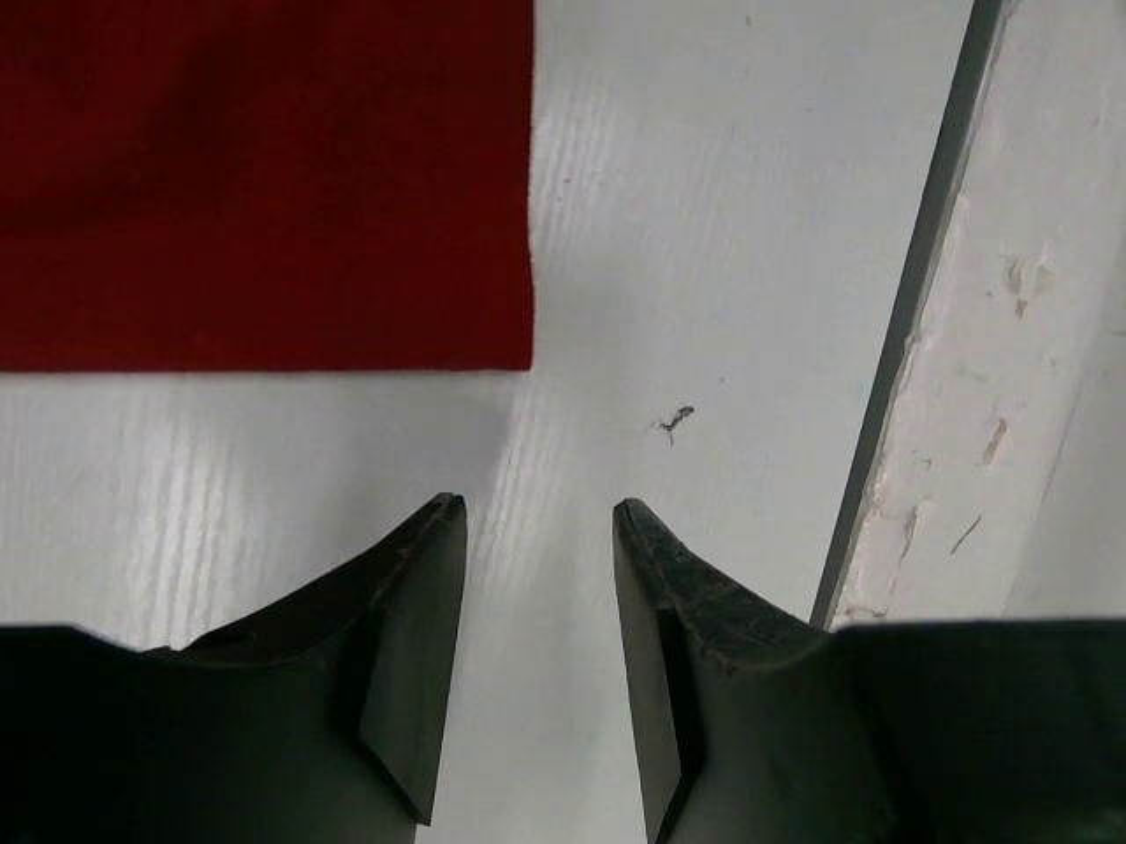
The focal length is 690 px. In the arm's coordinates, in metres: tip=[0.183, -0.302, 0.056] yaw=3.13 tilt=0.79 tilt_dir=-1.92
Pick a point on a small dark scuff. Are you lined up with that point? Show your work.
Small dark scuff: at (687, 412)
Going straight down, the gripper lands at: (496, 465)
Gap right in the image: about 0.060 m
Gap up in the image: about 0.012 m
Image right, in the arm's axes = (cos(yaw), sin(yaw)) = (cos(3.13), sin(3.13)) = (-1.000, 0.012)
Image up, in the arm's axes = (-sin(yaw), cos(yaw)) = (-0.012, -1.000)
Move = gap right * image right + gap up * image up = 0.060 * (-1.000, 0.012) + 0.012 * (-0.012, -1.000) = (-0.060, -0.011) m
Goal = tip + move = (0.183, -0.302) + (-0.060, -0.011) = (0.123, -0.313) m
Distance to move = sqrt((-0.060)^2 + (-0.011)^2) = 0.061 m
Lined up (within 0.02 m)? 0.061 >= 0.02, so no
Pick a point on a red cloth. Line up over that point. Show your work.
Red cloth: at (248, 183)
Going straight down, the gripper lands at: (496, 465)
Gap right in the image: about -0.058 m
Gap up in the image: about 0.071 m
Image right, in the arm's axes = (cos(yaw), sin(yaw)) = (cos(3.13), sin(3.13)) = (-1.000, 0.012)
Image up, in the arm's axes = (-sin(yaw), cos(yaw)) = (-0.012, -1.000)
Move = gap right * image right + gap up * image up = -0.058 * (-1.000, 0.012) + 0.071 * (-0.012, -1.000) = (0.057, -0.072) m
Goal = tip + move = (0.183, -0.302) + (0.057, -0.072) = (0.240, -0.374) m
Distance to move = sqrt(0.057^2 + (-0.072)^2) = 0.092 m
Lined up before moving (within 0.02 m)? 0.092 >= 0.02, so no
